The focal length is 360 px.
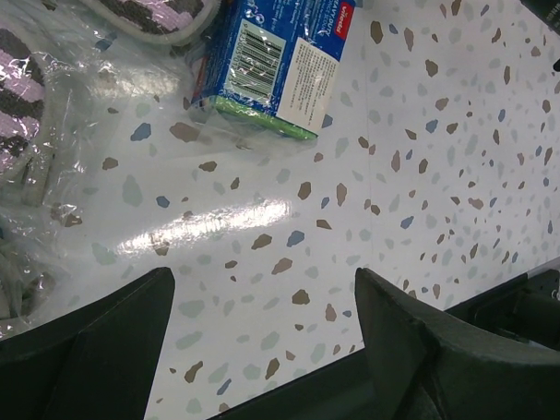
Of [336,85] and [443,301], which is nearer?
[336,85]

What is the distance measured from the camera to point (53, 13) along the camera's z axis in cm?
21.0

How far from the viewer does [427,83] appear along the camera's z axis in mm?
359

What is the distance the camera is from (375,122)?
33.5cm

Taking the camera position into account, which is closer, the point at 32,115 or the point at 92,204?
the point at 32,115

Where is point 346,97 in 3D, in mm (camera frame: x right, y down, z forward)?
(58, -98, 315)

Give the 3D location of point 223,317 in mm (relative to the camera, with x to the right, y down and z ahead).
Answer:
(-46, 87, 293)

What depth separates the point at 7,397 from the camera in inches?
2.26

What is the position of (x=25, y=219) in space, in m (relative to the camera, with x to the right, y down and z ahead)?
(-0.151, 0.005, 0.212)

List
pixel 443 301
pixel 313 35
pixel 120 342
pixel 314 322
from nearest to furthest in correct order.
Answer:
pixel 120 342 < pixel 313 35 < pixel 314 322 < pixel 443 301

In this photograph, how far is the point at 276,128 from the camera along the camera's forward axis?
0.22 metres

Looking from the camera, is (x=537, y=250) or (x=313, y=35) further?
(x=537, y=250)

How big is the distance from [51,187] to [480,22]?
431mm

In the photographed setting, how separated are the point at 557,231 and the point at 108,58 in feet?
2.03

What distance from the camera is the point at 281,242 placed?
308 millimetres

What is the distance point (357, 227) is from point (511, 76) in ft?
0.90

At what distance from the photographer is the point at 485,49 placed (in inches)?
15.38

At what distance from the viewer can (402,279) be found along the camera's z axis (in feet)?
1.27

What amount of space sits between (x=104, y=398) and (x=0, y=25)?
16.7 cm

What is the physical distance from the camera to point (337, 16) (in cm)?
22.5

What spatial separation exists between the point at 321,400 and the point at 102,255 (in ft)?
0.82

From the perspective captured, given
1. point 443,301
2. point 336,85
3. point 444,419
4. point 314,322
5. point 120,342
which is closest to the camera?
point 444,419

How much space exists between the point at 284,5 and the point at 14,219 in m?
0.20
